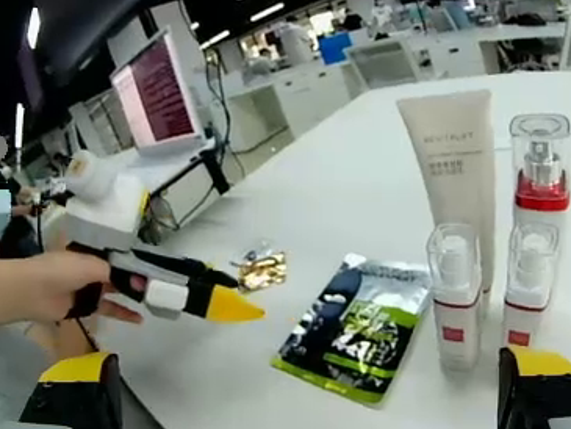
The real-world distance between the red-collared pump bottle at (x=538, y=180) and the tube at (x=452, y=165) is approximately 6 centimetres.
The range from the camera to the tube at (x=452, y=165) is 19 centimetres.
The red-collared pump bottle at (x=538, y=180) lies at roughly 15 centimetres from the camera.
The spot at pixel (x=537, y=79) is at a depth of 69 centimetres.
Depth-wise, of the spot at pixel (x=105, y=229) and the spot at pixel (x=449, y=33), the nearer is the spot at pixel (x=105, y=229).
